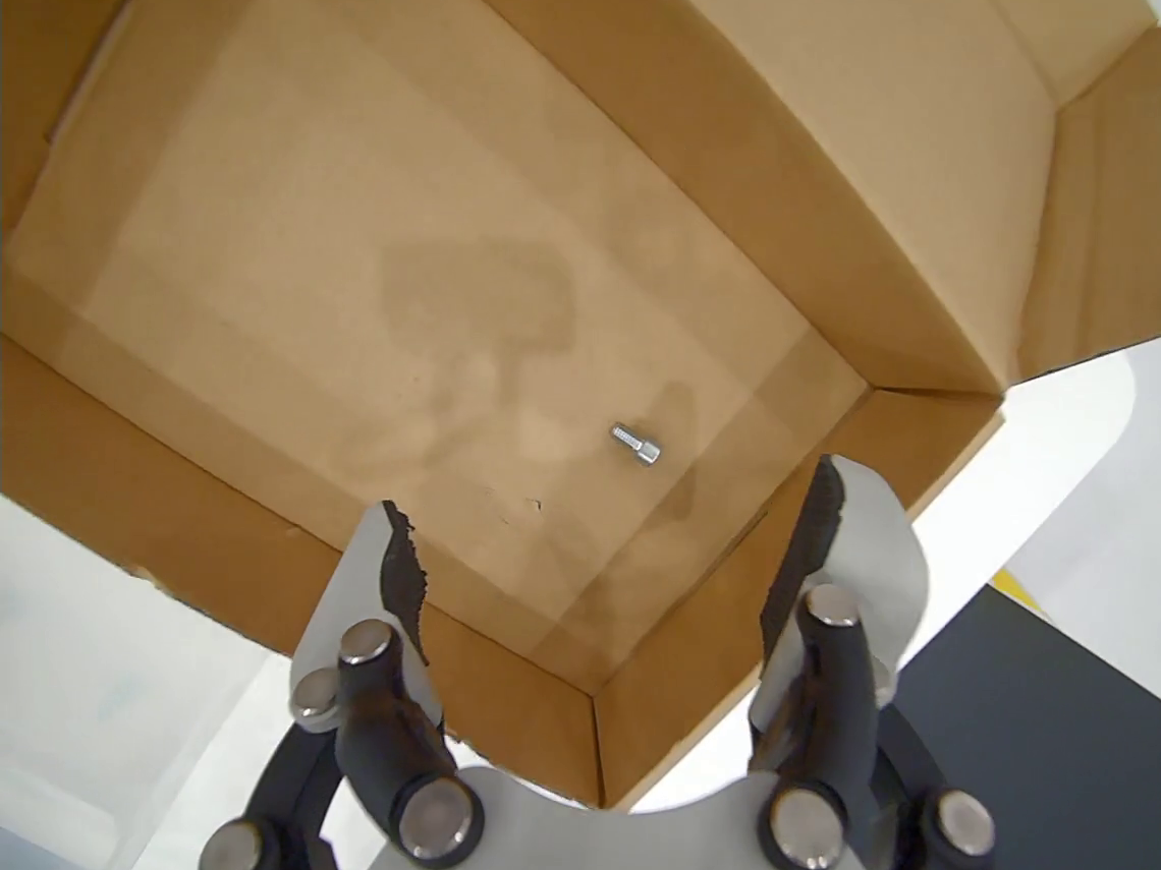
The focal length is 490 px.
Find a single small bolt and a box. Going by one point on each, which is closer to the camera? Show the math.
Single small bolt: pixel (639, 444), depth ≈ 20.8 cm
Box: pixel (308, 227), depth ≈ 17.2 cm
Comparison: 17.2 < 20.8
Answer: box
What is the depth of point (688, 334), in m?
0.200
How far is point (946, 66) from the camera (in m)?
0.166
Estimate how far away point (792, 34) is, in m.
0.124
